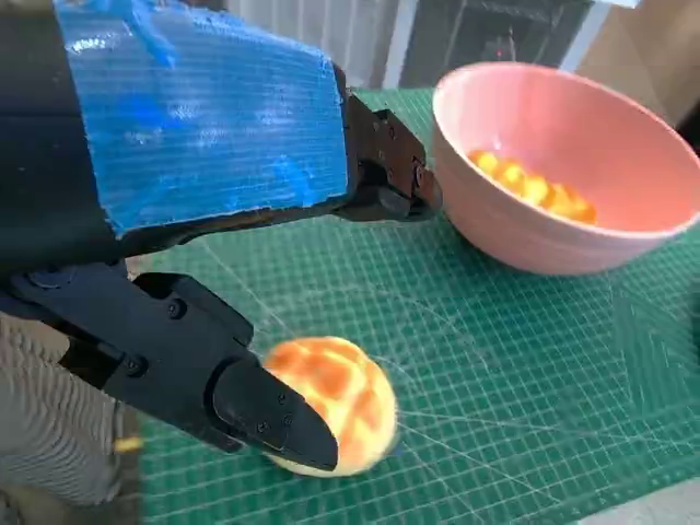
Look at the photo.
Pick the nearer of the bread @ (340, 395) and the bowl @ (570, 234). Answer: bread
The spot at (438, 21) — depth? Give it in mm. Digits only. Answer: 1297
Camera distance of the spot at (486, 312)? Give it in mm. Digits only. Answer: 315
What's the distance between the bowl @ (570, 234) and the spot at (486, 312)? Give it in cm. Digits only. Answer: 8.6
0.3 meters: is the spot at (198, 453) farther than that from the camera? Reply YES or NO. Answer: NO
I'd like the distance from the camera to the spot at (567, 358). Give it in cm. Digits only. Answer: 29.9
